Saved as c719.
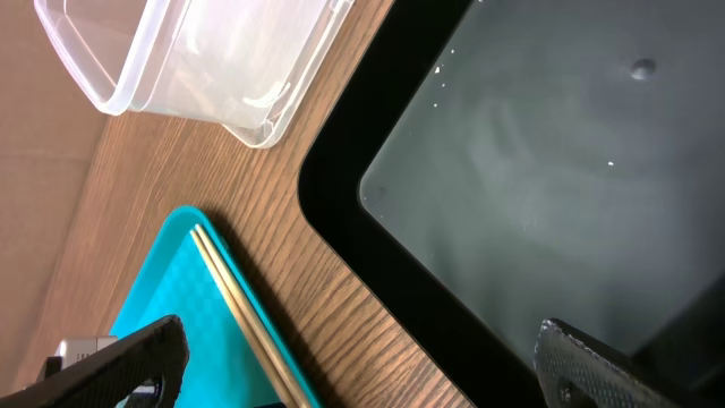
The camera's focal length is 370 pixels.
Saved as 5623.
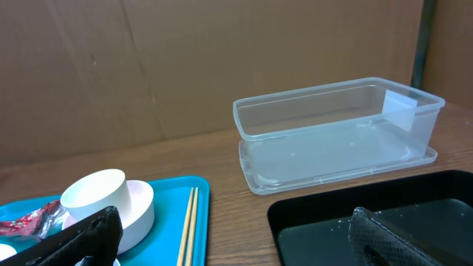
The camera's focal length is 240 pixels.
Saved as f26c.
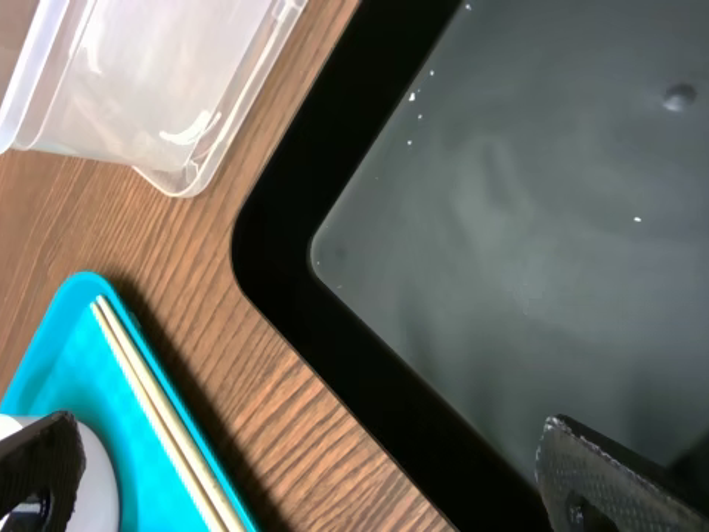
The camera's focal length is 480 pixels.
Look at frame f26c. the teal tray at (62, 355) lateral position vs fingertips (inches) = left by 6.9
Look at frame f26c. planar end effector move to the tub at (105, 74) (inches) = left by 3.3 / up by 2.4
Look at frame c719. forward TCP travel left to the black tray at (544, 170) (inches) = 3.3
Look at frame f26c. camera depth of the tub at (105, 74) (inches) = 7.8
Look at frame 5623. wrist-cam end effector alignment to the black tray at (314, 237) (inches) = right by 3.9 / down by 6.9
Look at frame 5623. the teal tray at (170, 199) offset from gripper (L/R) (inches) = left by 4.4
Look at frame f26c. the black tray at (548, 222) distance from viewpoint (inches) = 6.5
